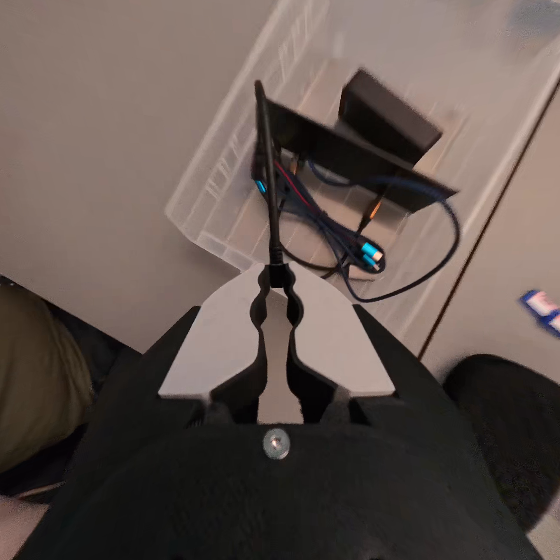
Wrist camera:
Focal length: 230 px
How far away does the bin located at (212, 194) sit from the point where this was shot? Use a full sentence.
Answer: The bin located at (212, 194) lies at roughly 23.2 centimetres from the camera.
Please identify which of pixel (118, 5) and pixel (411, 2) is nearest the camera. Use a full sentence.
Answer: Between pixel (118, 5) and pixel (411, 2), the one closer to the camera is pixel (411, 2).
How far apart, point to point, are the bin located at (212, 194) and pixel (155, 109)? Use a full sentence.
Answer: The real-world distance between the bin located at (212, 194) and pixel (155, 109) is approximately 18.9 centimetres.
